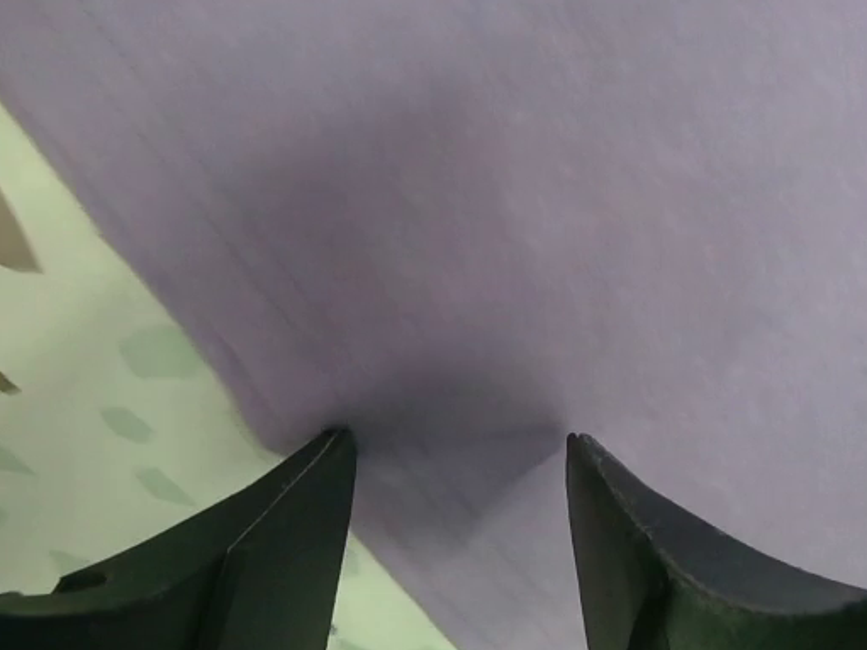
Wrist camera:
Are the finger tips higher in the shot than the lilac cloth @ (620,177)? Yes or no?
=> No
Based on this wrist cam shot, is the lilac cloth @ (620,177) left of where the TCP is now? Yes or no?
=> No
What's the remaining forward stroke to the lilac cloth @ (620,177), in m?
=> 0.034 metres
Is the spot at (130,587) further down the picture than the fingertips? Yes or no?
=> Yes
